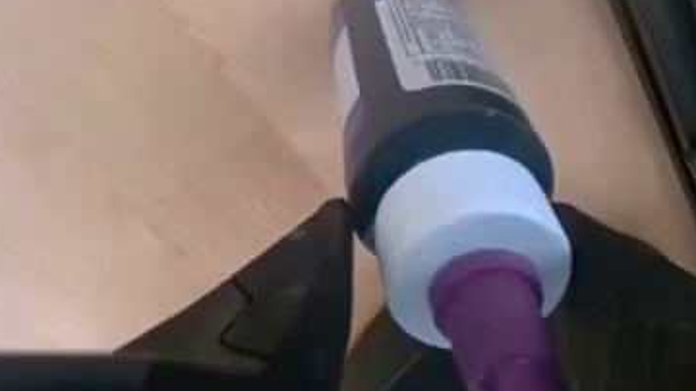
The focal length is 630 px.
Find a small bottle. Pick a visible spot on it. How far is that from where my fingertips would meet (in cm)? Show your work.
Where the fingertips would meet: pixel (450, 245), depth: about 10.9 cm
Small bottle: pixel (449, 169), depth: about 8.7 cm
Forward = object depth - fingertip depth = 8.7 - 10.9 = -2.2 cm
Right of the fingertips: about -0.2 cm
Down from the fingertips: about -1.4 cm
Total distance = sqrt(forward^2 + right^2 + down^2) = sqrt((-2.2)^2 + (-0.2)^2 + (-1.4)^2) = 2.6 cm
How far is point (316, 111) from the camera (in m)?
0.17
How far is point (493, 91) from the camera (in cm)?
9.9
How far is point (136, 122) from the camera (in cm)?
16.5
